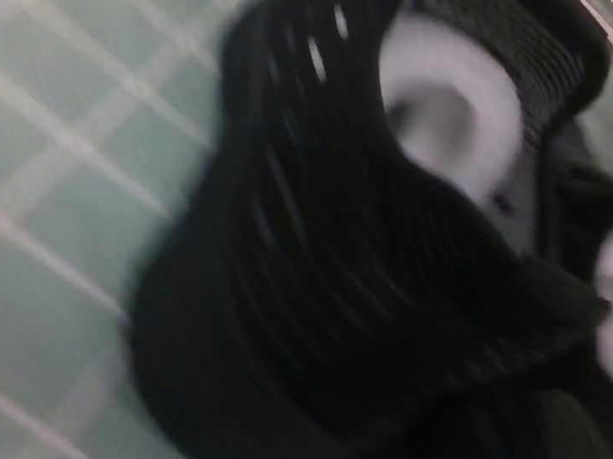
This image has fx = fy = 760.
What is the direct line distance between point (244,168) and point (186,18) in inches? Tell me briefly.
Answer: 5.3 inches
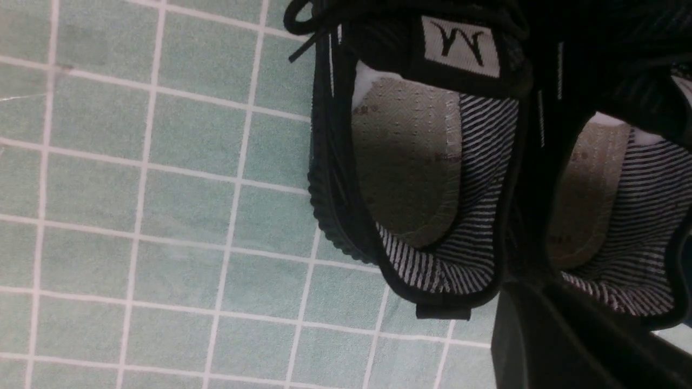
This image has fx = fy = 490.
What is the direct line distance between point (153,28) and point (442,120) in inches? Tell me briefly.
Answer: 6.0 inches
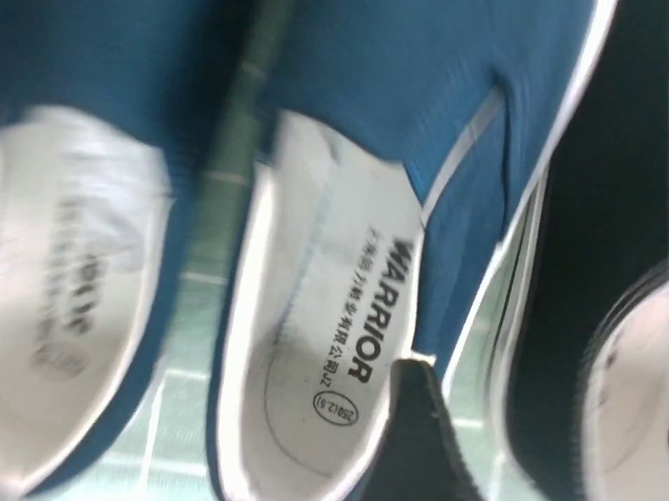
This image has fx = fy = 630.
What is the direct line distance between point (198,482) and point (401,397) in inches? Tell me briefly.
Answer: 8.5 inches
